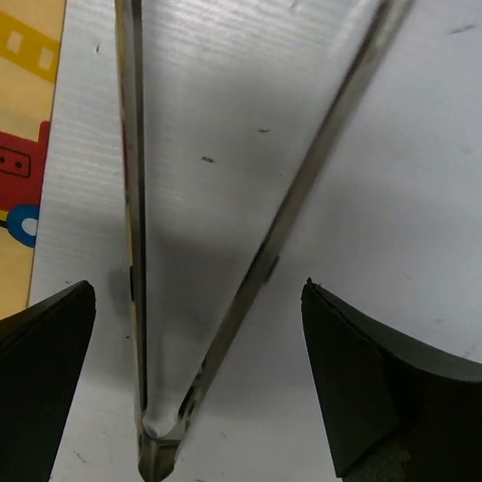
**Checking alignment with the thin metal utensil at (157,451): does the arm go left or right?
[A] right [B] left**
[B] left

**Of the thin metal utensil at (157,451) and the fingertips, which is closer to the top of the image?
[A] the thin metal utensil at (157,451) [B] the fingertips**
[B] the fingertips

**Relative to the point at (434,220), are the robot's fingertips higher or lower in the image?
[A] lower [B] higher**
[A] lower

